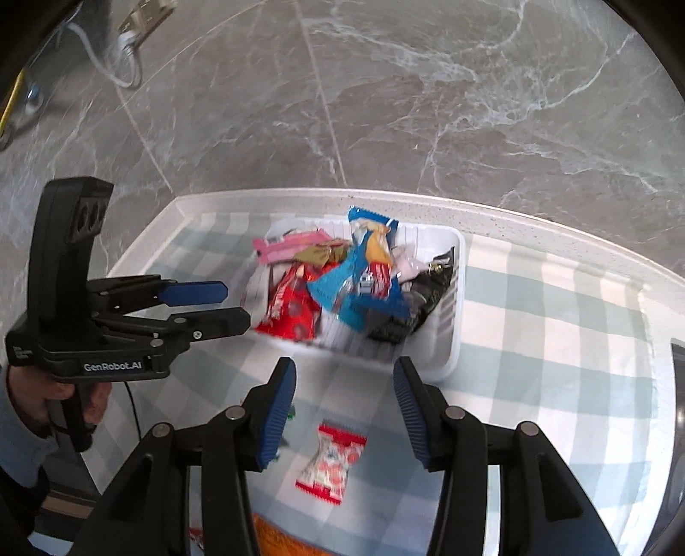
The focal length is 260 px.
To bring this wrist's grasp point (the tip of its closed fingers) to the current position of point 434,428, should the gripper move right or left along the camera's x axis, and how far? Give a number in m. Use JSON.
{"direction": "right", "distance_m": 0.027}

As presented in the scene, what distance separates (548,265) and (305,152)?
0.370m

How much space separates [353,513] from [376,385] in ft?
0.426

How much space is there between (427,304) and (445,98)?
223 mm

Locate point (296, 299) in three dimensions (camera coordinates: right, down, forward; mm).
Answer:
(-48, 4, 266)

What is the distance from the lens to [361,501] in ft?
0.589

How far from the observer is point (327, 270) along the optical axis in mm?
287

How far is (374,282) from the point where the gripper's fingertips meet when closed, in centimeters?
10.8

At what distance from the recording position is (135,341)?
0.320 ft

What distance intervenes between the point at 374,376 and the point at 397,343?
0.144 feet

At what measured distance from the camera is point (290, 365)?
11.5 centimetres

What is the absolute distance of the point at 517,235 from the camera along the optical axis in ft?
0.912

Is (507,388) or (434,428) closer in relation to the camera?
(434,428)

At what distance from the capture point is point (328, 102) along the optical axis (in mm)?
252

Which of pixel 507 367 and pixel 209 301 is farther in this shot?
pixel 507 367

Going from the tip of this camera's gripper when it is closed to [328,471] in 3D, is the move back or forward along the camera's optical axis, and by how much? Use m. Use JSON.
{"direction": "forward", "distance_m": 0.061}

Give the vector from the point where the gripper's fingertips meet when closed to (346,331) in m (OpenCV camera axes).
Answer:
(0.002, 0.003, 0.157)

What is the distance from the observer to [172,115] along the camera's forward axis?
1.044 feet

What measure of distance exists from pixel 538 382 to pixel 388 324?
0.570 ft

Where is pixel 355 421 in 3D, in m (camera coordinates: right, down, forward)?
(0.011, 0.119, 0.227)

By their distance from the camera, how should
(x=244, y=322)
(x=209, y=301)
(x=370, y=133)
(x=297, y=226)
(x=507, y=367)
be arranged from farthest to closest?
(x=297, y=226) > (x=370, y=133) > (x=507, y=367) > (x=209, y=301) > (x=244, y=322)

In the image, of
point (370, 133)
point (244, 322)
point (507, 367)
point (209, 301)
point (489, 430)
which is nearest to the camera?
point (489, 430)

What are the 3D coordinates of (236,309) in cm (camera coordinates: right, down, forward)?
(-6.9, 0.8, 15.9)

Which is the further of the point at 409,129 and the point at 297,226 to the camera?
the point at 297,226

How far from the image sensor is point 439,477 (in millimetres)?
179

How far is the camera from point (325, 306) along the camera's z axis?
0.908 ft

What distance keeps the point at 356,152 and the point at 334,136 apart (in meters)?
0.037
